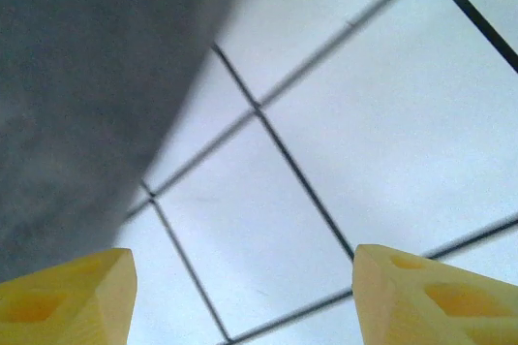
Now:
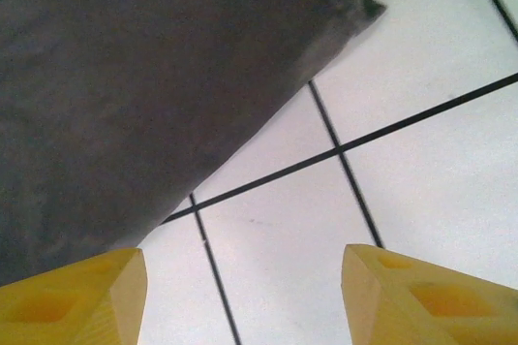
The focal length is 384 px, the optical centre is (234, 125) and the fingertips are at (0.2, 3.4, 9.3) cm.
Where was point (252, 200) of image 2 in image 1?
[197, 177]
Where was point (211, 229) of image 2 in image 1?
[168, 212]
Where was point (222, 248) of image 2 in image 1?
[183, 231]
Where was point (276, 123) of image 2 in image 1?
[196, 94]
